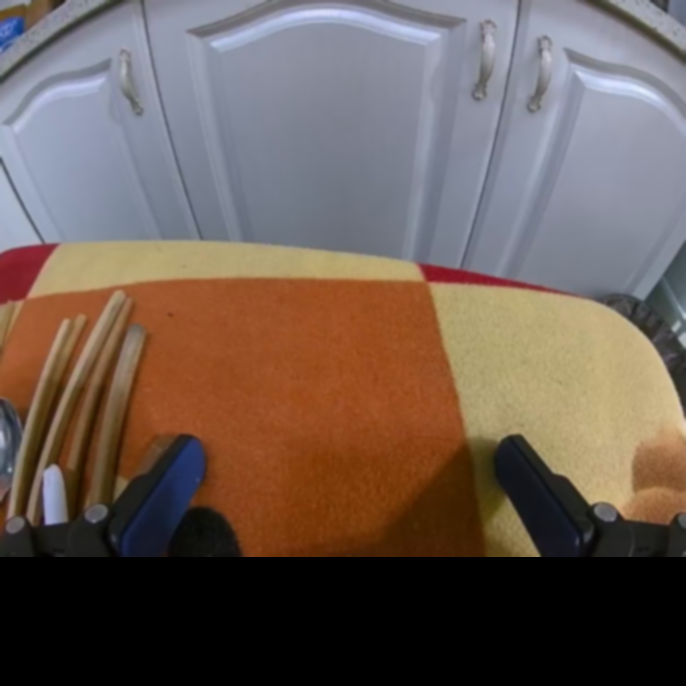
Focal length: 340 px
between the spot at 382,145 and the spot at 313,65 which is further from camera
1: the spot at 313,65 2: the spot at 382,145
2

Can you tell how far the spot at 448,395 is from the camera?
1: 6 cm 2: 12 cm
2

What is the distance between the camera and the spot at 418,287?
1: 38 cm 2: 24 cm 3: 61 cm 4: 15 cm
4

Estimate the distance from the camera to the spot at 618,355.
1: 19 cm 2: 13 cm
2

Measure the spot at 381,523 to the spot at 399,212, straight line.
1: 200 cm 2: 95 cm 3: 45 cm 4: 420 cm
3

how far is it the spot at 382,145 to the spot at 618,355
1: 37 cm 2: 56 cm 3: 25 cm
1

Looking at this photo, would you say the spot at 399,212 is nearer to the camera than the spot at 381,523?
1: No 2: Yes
1

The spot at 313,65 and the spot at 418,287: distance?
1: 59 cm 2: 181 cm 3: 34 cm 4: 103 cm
3

